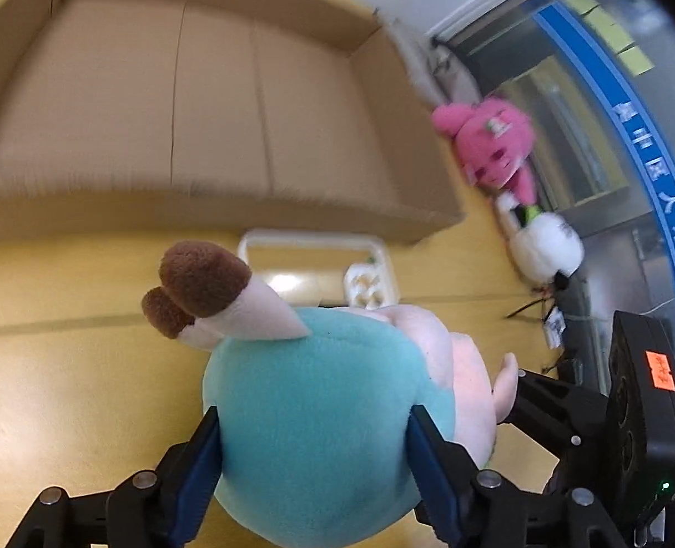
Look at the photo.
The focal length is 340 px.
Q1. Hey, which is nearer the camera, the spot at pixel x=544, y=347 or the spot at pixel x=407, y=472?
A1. The spot at pixel x=407, y=472.

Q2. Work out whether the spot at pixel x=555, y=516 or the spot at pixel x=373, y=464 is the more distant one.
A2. The spot at pixel x=373, y=464.

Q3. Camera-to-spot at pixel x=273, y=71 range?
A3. About 37 cm.

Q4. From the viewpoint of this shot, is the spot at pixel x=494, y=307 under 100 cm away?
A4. Yes.

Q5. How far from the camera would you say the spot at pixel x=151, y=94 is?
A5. About 26 cm.

